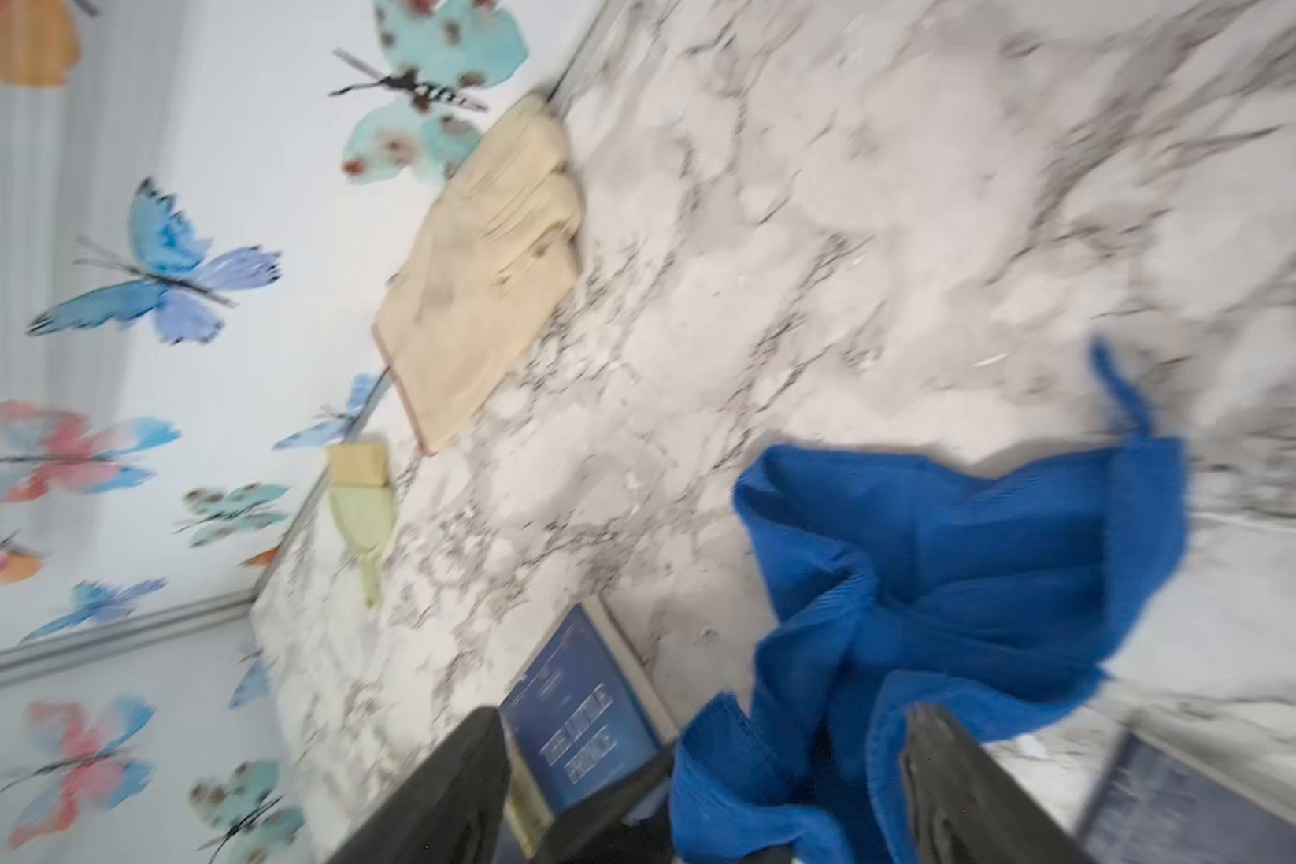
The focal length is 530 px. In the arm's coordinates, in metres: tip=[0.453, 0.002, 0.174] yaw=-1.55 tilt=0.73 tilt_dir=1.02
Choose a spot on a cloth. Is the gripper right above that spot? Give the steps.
Cloth: at (953, 569)
Spot straight below the gripper: (918, 543)
Offset right in the image ≈ 0.013 m
Offset up in the image ≈ -0.008 m
Image right, in the arm's axes = (cos(yaw), sin(yaw)) = (cos(-1.55), sin(-1.55)) = (0.021, -1.000)
Image up, in the arm's axes = (-sin(yaw), cos(yaw)) = (1.000, 0.021)
Move = offset right × image right + offset up × image up = 0.013 × (0.021, -1.000) + (-0.008) × (1.000, 0.021) = (-0.008, -0.013) m
New position = tip + move = (0.453, 0.002) + (-0.008, -0.013) = (0.445, -0.011) m
Distance to move = √((-0.008)² + (-0.013)²) = 0.015 m
Lined up (within 0.02 m)? 0.015 < 0.02, so yes
